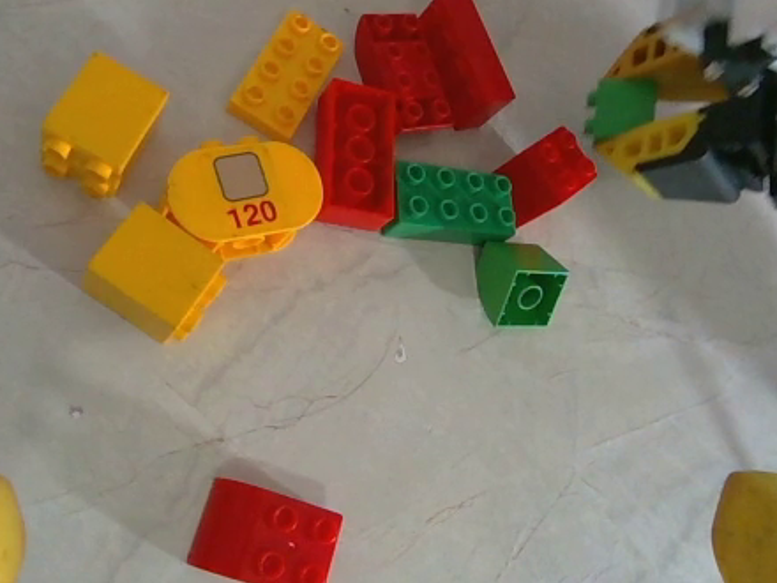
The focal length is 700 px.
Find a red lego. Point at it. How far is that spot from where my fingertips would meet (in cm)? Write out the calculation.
Where the fingertips would meet: at (366, 512), depth ≈ 9.3 cm
Red lego: at (258, 537), depth ≈ 24.8 cm
Forward = object depth - fingertip depth = 24.8 - 9.3 = 15.5 cm
Right of the fingertips ≈ -3.7 cm
Down from the fingertips ≈ 6.8 cm
Straight-line distance = sqrt(forward^2 + right^2 + down^2) = sqrt(15.5^2 + (-3.7)^2 + 6.8^2) = 17.3 cm
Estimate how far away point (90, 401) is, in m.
0.253
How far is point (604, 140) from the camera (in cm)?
35.6
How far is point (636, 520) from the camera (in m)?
0.337
